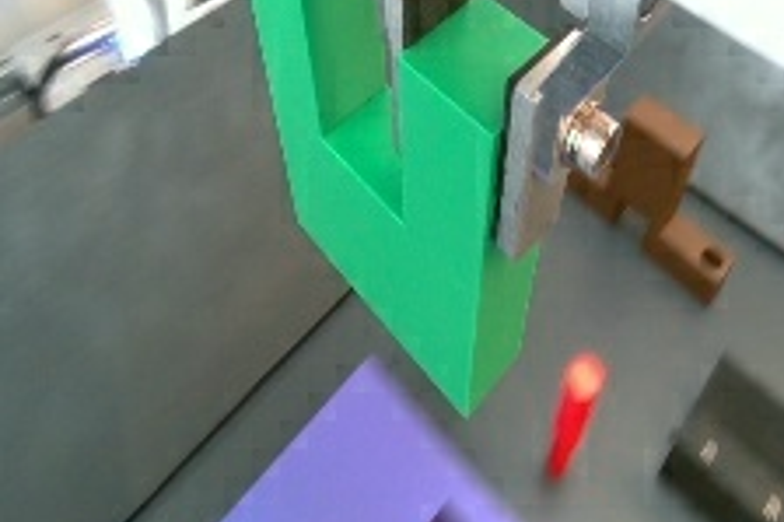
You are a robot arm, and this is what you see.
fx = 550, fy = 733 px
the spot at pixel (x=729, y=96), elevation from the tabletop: 0.066 m.
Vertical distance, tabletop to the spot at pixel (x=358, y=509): 0.054 m.
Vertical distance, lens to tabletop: 0.402 m.
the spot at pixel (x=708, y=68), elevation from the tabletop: 0.078 m.
